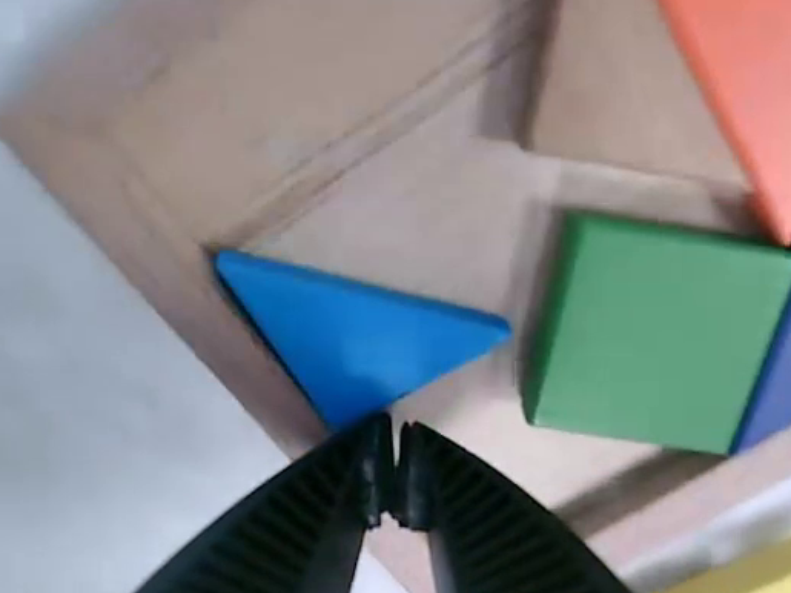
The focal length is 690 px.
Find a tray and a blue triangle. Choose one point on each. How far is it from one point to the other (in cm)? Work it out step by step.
Tray: at (157, 131), depth: about 11.2 cm
Blue triangle: at (347, 338), depth: about 12.4 cm
Offset across the image: about 4.4 cm
Depth offset = 12.4 - 11.2 = 1.2 cm
Distance = sqrt(offset across the image^2 + depth offset^2) = sqrt(4.4^2 + 1.2^2) = 4.6 cm
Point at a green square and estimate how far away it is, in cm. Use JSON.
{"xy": [655, 332], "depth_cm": 12.0}
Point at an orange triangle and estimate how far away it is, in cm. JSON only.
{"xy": [777, 85], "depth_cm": 10.4}
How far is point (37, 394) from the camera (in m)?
0.13
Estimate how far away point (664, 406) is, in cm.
12.5
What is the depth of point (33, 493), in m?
0.14
